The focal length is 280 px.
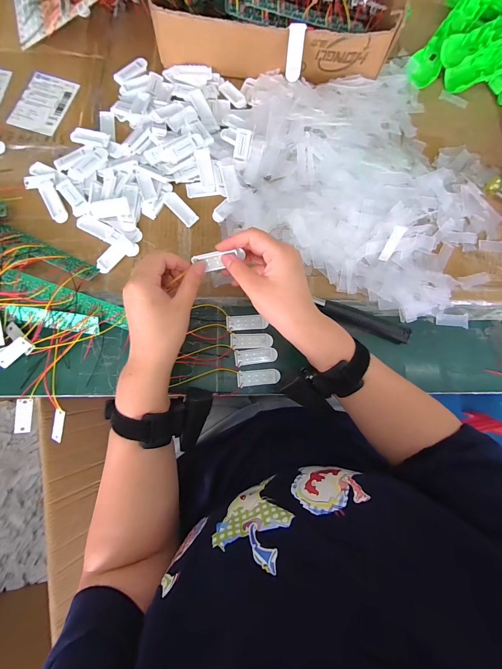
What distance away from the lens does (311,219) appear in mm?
376

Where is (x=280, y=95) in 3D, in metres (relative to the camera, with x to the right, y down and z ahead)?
(0.046, -0.364, 0.432)

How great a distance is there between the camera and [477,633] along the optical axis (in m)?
0.157

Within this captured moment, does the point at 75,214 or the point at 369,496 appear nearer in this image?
the point at 369,496

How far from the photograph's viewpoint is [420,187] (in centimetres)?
41.0

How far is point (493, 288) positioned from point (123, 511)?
574 millimetres

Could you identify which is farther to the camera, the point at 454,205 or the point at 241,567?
the point at 454,205

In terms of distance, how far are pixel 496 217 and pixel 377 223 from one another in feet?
0.735

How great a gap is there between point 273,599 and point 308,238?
14.45 inches

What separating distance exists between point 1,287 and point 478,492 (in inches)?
21.75

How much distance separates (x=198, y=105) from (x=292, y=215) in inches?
9.87

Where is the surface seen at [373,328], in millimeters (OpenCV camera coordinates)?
(177, -9, 412)

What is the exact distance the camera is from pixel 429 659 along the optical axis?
0.159m

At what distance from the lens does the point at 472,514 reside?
20.4cm

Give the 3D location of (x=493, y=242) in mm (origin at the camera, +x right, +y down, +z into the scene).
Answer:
(378, -144, 443)

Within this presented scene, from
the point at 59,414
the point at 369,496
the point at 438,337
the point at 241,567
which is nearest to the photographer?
the point at 241,567

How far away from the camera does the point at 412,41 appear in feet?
1.744

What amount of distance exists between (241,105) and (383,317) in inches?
15.73

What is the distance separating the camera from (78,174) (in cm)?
40.0

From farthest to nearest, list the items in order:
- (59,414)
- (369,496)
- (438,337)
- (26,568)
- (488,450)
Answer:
(26,568) → (438,337) → (59,414) → (488,450) → (369,496)

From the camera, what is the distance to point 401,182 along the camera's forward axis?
403mm

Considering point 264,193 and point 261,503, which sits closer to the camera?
point 261,503

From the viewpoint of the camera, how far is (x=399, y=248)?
40.1cm
